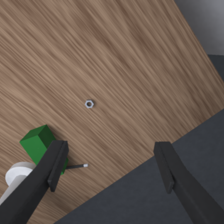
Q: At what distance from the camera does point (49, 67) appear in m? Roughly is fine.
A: ~0.29 m
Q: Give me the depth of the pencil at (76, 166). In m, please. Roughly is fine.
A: ~0.37 m
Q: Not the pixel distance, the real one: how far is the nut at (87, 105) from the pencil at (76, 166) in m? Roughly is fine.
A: ~0.16 m
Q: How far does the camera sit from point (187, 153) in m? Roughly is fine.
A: ~1.42 m
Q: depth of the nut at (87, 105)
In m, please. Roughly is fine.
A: ~0.32 m
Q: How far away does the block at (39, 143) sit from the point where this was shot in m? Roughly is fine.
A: ~0.30 m
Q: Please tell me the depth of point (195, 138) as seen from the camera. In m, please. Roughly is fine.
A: ~1.35 m
